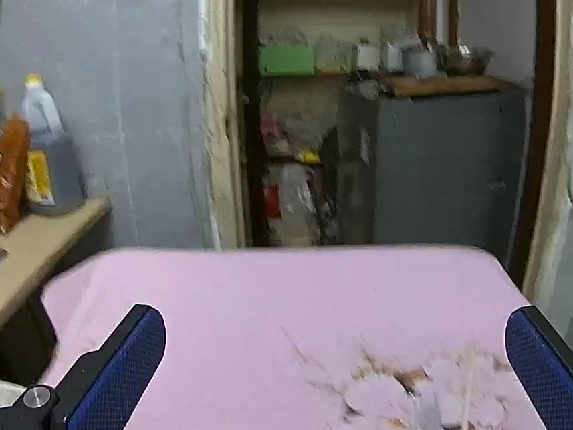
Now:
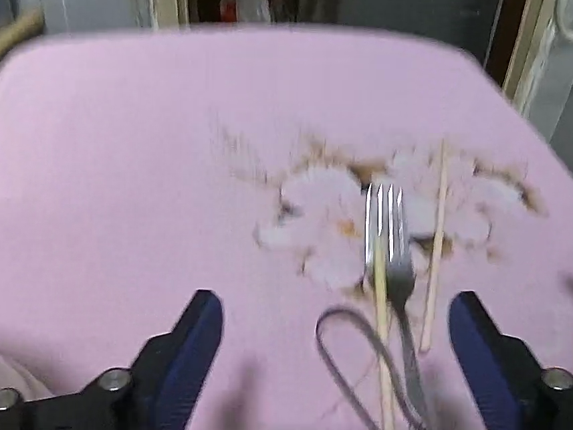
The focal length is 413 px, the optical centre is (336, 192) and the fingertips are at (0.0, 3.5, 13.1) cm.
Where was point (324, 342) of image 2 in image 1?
out of view
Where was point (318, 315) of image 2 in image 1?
out of view
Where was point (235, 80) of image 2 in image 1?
[299, 301]
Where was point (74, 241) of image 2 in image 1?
out of view
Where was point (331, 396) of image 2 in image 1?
out of view
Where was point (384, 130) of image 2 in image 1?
[422, 339]
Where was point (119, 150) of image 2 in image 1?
[209, 359]
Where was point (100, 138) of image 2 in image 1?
[192, 348]
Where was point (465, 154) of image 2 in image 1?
[487, 354]
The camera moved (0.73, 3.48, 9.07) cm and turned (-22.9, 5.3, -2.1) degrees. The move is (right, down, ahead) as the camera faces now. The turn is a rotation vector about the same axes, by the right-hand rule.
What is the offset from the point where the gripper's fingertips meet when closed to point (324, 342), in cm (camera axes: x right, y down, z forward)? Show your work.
In image 1: out of view, so can't triangulate
Depth by eye ≈ 17.9 cm
Right of the camera ≈ -0.5 cm
Down from the camera ≈ 6.8 cm
Offset = (right, down, depth) - fingertips = (-0.5, 6.8, 17.9) - (0.0, 3.5, 13.1) = (-0.5, 3.3, 4.8) cm
If I closed now, would that point be between the fingertips? no
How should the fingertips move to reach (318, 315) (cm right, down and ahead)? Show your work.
In image 1: out of view, so can't triangulate
Depth by eye ≈ 19.0 cm
Right of the camera = (x - centre x) * depth / focal length = (318 - 336) * 19.0 / 413 = -0.8 cm
Down from the camera = (y - centre y) * depth / focal length = (315 - 192) * 19.0 / 413 = 5.7 cm
Offset = (right, down, depth) - fingertips = (-0.8, 5.7, 19.0) - (0.0, 3.5, 13.1) = (-0.8, 2.2, 5.9) cm
If I closed now, would that point be between the fingertips? no
